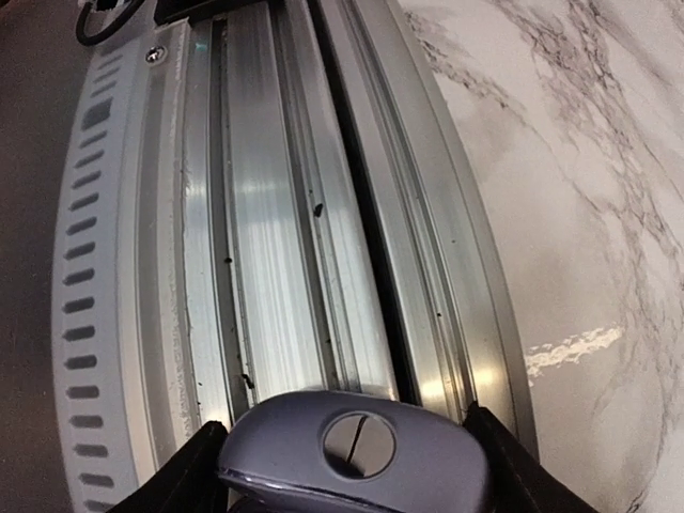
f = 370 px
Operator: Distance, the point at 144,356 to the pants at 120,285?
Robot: no pants visible
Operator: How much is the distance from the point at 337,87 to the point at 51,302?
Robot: approximately 14.5 cm
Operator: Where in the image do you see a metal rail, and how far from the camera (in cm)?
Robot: 277,267, 11.1 cm
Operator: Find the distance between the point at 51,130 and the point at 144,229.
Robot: approximately 10.8 cm
